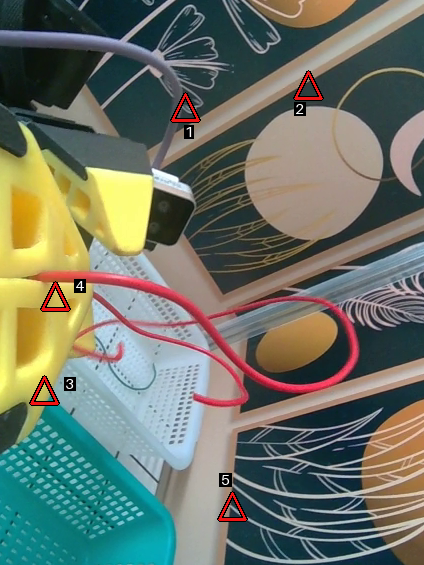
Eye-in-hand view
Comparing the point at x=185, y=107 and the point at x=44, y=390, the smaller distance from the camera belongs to the point at x=44, y=390.
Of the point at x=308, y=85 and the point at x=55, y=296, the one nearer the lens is the point at x=55, y=296.
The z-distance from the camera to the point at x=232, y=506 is 57.7 centimeters.
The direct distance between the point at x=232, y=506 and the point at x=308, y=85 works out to 67.7 centimeters.
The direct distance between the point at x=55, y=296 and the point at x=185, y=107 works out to 70.8 centimeters.
